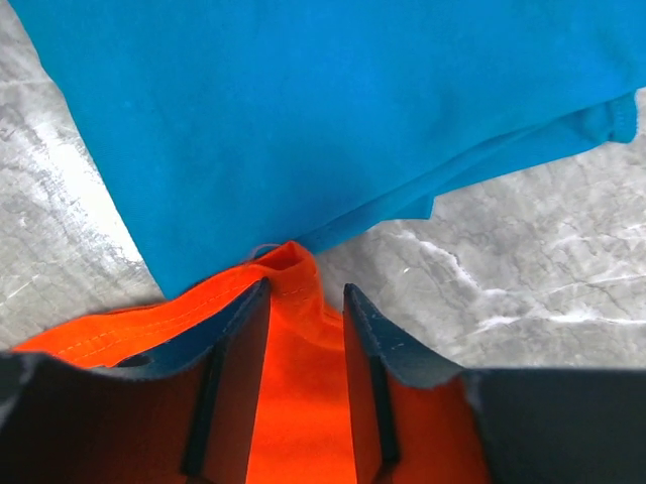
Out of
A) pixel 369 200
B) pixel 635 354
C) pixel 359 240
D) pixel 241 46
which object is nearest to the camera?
pixel 241 46

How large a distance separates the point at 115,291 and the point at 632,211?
0.24 meters

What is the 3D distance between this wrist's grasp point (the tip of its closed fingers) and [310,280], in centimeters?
0.8

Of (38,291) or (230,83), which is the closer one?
(230,83)

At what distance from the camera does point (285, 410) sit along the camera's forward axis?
7.24 inches

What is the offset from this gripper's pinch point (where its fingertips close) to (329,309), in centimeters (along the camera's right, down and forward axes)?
(0.9, 1.1, 2.8)

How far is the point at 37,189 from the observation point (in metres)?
0.15

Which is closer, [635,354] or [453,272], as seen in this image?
[453,272]

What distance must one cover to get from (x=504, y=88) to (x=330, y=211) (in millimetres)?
78

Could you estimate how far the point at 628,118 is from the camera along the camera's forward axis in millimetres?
155

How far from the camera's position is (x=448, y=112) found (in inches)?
5.67

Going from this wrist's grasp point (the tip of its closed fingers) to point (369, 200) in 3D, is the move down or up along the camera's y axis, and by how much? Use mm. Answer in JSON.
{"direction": "up", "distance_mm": 35}

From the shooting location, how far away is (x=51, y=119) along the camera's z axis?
14.9 centimetres

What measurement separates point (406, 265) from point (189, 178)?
0.10 m

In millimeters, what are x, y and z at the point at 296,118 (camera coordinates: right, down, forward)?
(-9, -44, 138)

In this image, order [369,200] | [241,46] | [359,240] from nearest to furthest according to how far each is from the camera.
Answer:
[241,46] < [369,200] < [359,240]

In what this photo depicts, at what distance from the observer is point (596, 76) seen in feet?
0.46

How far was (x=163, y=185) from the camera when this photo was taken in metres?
0.13

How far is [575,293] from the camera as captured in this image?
0.20 meters

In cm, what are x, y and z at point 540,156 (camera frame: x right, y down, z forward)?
(9.5, -3.8, 17.1)

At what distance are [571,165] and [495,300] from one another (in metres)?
0.07

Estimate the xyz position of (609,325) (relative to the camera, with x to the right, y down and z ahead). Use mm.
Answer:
(149, 42, 203)

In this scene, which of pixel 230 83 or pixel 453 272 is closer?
pixel 230 83

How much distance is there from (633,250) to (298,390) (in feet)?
0.59

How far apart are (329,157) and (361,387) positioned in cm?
8.6

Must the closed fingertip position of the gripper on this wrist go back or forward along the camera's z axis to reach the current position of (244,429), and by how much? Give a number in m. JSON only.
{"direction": "back", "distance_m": 0.041}

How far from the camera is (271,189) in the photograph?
0.464 feet
